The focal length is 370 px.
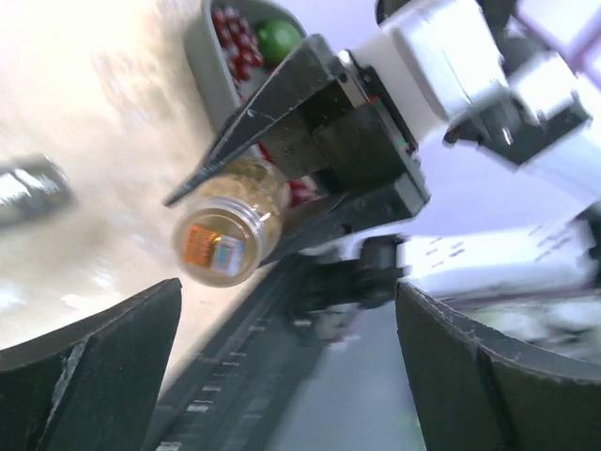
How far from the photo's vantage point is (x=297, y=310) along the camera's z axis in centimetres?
50.2

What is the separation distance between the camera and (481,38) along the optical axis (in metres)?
0.12

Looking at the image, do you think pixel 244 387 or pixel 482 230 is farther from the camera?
pixel 482 230

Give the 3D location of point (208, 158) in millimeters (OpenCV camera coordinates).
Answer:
(-53, -38, 198)

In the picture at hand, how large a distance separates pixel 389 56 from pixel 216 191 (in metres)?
0.10

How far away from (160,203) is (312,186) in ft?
0.64

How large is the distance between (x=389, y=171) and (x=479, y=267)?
11.12 inches

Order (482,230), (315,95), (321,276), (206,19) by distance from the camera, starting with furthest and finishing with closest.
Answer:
(482,230), (321,276), (206,19), (315,95)

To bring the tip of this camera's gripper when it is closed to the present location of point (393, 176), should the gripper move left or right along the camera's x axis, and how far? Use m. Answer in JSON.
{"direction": "right", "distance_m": 0.053}

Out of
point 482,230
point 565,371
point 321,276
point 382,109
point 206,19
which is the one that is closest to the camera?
point 565,371

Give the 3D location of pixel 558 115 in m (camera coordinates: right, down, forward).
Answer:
(0.159, -0.072, 0.228)

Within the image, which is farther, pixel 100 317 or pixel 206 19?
pixel 206 19

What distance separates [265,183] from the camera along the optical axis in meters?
0.21

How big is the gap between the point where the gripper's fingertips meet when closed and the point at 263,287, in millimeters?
332

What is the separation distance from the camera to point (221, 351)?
394mm

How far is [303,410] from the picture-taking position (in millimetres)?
472

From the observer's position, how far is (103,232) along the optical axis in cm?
31.6

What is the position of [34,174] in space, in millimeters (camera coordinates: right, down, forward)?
(-196, -39, 261)

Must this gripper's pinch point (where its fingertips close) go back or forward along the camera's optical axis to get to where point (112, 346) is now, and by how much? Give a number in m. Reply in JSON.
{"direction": "back", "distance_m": 0.055}

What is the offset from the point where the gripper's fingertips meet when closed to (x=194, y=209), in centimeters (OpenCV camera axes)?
(-3.9, -3.2, 0.5)

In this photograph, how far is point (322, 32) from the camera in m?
0.66

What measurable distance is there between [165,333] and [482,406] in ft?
0.34

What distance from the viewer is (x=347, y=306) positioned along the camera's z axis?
1.993 feet

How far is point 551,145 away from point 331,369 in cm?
42.3

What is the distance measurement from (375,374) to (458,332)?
614 mm

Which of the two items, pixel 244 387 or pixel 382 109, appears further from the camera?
pixel 244 387

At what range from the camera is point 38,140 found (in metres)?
0.29
